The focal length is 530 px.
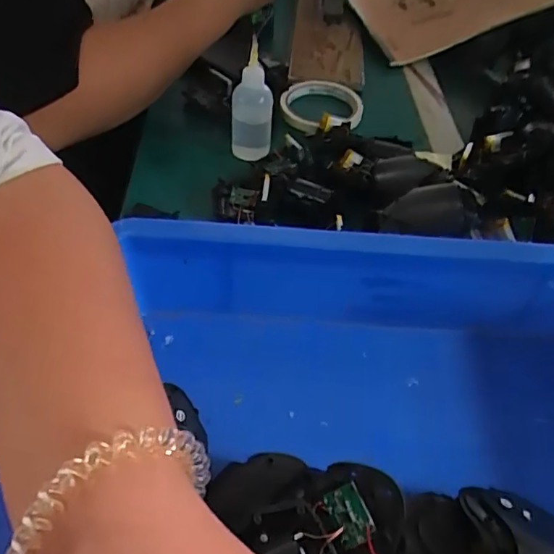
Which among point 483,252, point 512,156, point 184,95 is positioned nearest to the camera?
point 483,252

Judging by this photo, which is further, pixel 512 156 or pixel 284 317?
pixel 512 156

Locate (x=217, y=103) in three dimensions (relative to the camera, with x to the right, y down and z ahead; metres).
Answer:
(-0.064, -0.188, 0.568)

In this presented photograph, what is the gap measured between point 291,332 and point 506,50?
574mm

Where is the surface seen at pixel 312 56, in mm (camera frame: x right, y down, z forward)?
(44, -277, 659)

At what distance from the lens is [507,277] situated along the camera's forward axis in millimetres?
344

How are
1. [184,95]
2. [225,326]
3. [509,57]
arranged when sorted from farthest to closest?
1. [509,57]
2. [184,95]
3. [225,326]

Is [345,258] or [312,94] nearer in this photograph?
[345,258]

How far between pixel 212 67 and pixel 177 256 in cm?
32.1

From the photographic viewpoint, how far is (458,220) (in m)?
0.398

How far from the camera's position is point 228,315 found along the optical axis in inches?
14.50

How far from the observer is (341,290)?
1.159 ft

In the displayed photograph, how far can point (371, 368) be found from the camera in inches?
14.46

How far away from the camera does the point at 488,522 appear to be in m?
0.256

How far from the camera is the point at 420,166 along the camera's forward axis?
463mm

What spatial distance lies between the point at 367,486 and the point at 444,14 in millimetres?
688

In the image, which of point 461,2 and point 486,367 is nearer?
point 486,367

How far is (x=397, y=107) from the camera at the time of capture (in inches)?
23.18

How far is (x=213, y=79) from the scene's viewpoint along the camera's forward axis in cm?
57.3

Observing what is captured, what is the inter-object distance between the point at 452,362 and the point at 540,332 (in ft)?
0.214

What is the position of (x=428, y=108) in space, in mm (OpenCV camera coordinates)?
(181, -201, 629)

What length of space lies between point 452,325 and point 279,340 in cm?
12.1

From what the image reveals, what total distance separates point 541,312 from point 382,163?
20.1cm
